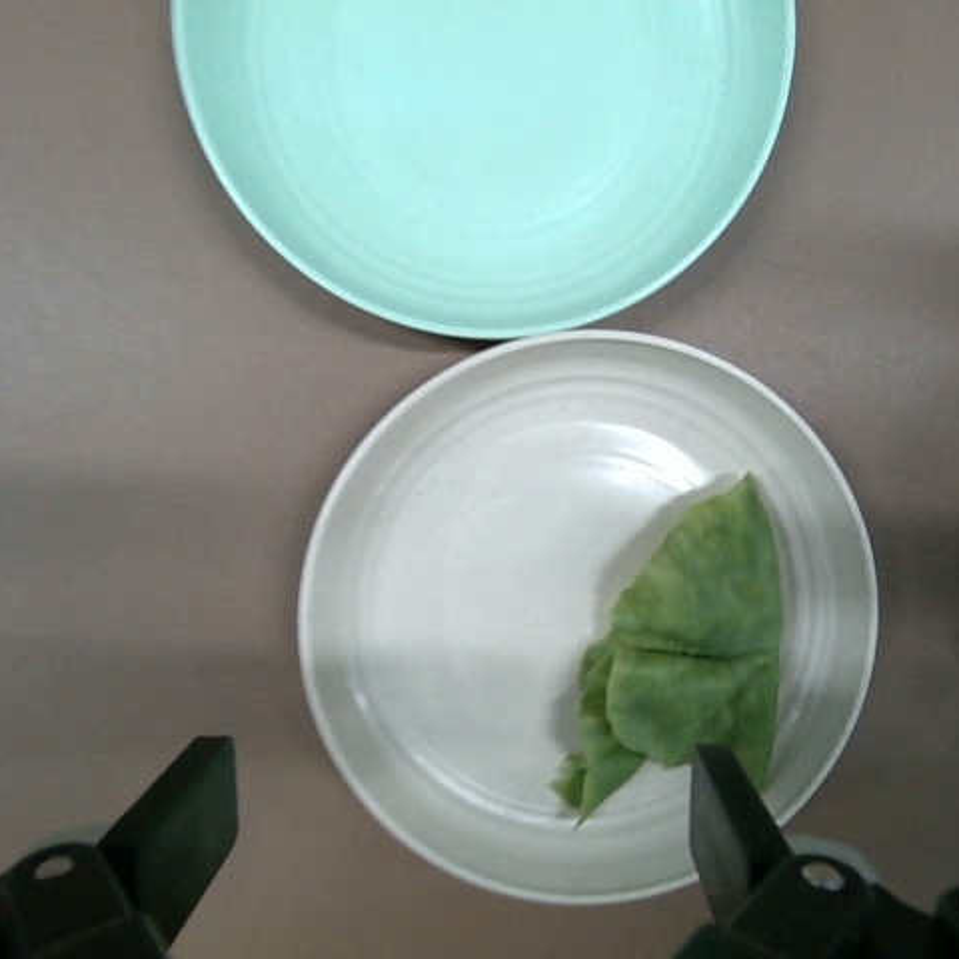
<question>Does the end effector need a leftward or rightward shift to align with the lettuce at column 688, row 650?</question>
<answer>right</answer>
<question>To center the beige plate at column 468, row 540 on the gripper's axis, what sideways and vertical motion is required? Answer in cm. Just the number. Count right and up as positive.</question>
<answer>-0.6, 3.3</answer>
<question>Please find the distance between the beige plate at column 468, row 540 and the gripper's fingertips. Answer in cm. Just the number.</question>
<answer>12.4</answer>
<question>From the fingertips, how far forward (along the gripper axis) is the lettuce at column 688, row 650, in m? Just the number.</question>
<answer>0.103</answer>
